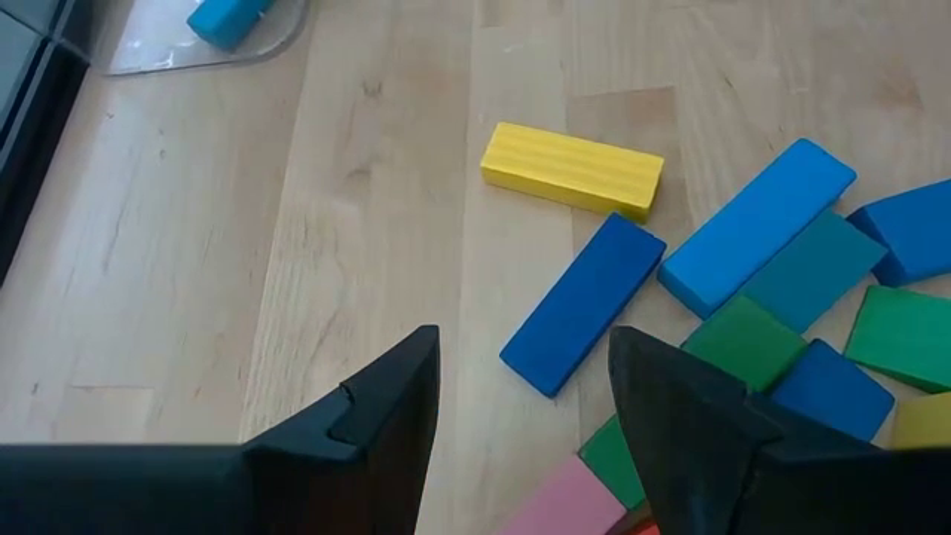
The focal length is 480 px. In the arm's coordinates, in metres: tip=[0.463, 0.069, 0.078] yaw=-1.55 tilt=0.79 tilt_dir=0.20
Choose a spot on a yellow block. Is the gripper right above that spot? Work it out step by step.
Yellow block: pixel (599, 177)
Spot straight below the gripper: (545, 408)
Offset right in the image ~ 0.028 m
Offset up in the image ~ 0.086 m
Image right, in the arm's axes = (cos(yaw), sin(yaw)) = (cos(-1.55), sin(-1.55)) = (0.021, -1.000)
Image up, in the arm's axes = (-sin(yaw), cos(yaw)) = (1.000, 0.021)
Move = offset right * image right + offset up * image up = 0.028 * (0.021, -1.000) + 0.086 * (1.000, 0.021) = (0.087, -0.026) m
Goal = tip + move = (0.463, 0.069) + (0.087, -0.026) = (0.550, 0.043) m
Length of the move = sqrt(0.087**2 + (-0.026)**2) = 0.091 m
Lined up (within 0.02 m)? 0.091 >= 0.02, so no
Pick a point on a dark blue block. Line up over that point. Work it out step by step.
Dark blue block: pixel (907, 220)
Spot straight below the gripper: (545, 408)
Offset right in the image ~ 0.128 m
Offset up in the image ~ 0.056 m
Image right, in the arm's axes = (cos(yaw), sin(yaw)) = (cos(-1.55), sin(-1.55)) = (0.021, -1.000)
Image up, in the arm's axes = (-sin(yaw), cos(yaw)) = (1.000, 0.021)
Move = offset right * image right + offset up * image up = 0.128 * (0.021, -1.000) + 0.056 * (1.000, 0.021) = (0.059, -0.127) m
Goal = tip + move = (0.463, 0.069) + (0.059, -0.127) = (0.522, -0.058) m
Length of the move = sqrt(0.059**2 + (-0.127)**2) = 0.140 m
Lined up to begin with (within 0.02 m)? 0.140 >= 0.02, so no
